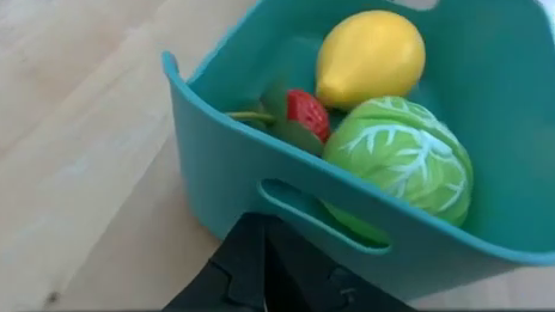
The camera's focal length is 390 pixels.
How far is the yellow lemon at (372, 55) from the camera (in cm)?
15.7
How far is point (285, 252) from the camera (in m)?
0.08
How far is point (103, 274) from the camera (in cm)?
12.1
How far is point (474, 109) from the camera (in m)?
0.15
